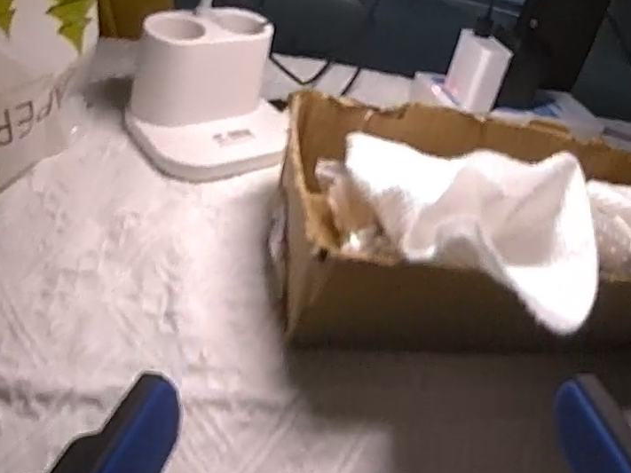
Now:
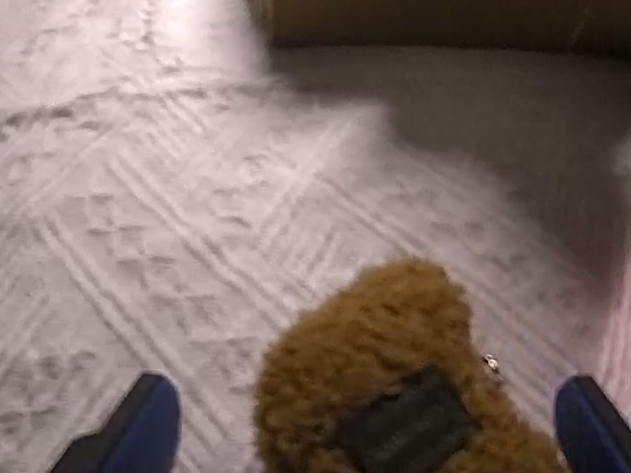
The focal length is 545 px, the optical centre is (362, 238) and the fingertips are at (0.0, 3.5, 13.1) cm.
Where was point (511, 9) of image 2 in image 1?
[511, 329]
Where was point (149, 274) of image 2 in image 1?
out of view
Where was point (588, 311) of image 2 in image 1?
out of view
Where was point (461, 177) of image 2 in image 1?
out of view
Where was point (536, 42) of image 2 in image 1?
[528, 345]
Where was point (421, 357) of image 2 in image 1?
out of view
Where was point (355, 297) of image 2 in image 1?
out of view
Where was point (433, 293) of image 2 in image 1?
out of view
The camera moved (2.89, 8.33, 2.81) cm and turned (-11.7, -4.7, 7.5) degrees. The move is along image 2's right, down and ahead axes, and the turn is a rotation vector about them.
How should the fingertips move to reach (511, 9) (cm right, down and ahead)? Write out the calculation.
Same point in image 1: (511, 329)
Lens distortion: too large to triangulate
Depth by eye ≈ 22.0 cm
Right of the camera ≈ 6.6 cm
Down from the camera ≈ -10.2 cm
From the fingertips = (right, down, depth) - fingertips = (6.6, -10.2, 22.0) - (0.0, 3.5, 13.1) = (6.6, -13.7, 8.9) cm
Between the fingers? no
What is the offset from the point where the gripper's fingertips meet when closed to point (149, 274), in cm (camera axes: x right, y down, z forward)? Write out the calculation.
Same point in image 1: out of view, so can't triangulate
Depth by eye ≈ 14.2 cm
Right of the camera ≈ -5.9 cm
Down from the camera ≈ 1.0 cm
From the fingertips = (right, down, depth) - fingertips = (-5.9, 1.0, 14.2) - (0.0, 3.5, 13.1) = (-5.9, -2.5, 1.1) cm
Between the fingers? no
